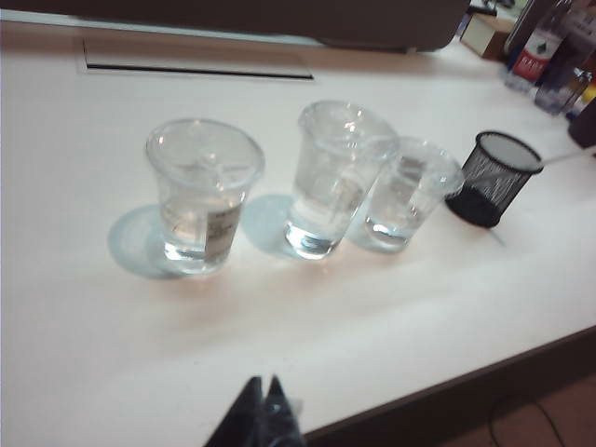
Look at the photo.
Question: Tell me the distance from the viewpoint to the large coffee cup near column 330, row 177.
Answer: 38.1 centimetres

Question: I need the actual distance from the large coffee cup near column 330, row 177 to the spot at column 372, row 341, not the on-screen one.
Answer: 16.3 centimetres

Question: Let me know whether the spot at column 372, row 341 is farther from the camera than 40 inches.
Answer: no

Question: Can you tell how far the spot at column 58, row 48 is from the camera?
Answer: 63.1 centimetres

